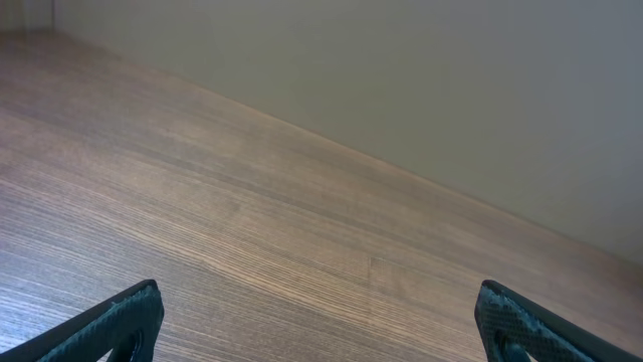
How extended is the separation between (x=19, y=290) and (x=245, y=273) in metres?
0.16

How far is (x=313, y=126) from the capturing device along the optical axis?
0.61m

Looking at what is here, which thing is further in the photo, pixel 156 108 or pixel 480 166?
pixel 480 166

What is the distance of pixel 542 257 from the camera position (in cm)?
53.9

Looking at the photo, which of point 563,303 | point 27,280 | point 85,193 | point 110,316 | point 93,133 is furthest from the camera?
point 563,303

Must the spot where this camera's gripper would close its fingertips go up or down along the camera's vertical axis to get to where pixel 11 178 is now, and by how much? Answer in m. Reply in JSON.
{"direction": "up", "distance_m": 0.036}

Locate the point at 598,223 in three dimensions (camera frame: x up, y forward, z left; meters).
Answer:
(-0.082, 0.631, -0.540)

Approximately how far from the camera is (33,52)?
19.01 inches

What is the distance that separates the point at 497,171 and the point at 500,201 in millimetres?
70

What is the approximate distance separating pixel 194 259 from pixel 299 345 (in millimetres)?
117

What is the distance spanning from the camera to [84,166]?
333 millimetres

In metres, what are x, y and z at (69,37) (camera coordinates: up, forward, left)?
(0.256, 0.574, 0.450)

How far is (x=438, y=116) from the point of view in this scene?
1.858ft

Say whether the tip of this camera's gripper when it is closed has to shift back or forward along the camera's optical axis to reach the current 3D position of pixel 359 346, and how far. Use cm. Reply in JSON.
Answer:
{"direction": "forward", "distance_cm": 18.3}

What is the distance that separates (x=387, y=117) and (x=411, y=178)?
0.402 feet

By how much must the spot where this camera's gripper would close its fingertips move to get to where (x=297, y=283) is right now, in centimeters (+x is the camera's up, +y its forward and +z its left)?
(-6.3, 21.5, 2.3)

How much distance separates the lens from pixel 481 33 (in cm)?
49.2

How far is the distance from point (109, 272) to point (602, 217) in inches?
31.45

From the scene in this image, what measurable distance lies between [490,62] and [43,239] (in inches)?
23.48

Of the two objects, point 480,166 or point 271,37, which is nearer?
point 271,37

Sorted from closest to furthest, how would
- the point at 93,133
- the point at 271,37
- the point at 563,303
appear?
the point at 93,133 < the point at 563,303 < the point at 271,37

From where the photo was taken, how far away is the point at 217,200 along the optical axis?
36.4cm

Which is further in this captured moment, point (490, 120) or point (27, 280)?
point (490, 120)

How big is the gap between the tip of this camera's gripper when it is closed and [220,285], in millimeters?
209

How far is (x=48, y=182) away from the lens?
0.982ft

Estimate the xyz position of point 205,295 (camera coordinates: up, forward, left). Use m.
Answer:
(-0.093, 0.265, 0.096)

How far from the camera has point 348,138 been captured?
611 mm
